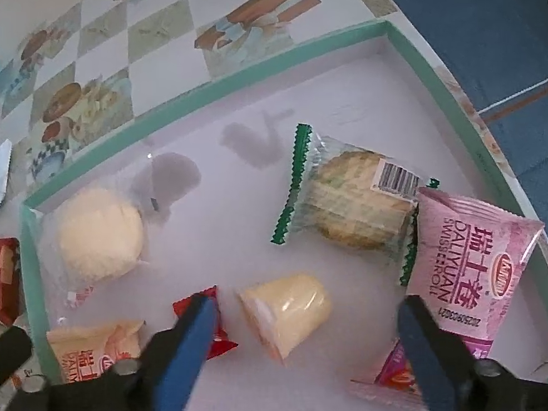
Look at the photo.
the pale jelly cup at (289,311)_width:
3.7 centimetres
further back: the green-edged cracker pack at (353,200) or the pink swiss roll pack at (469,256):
the green-edged cracker pack
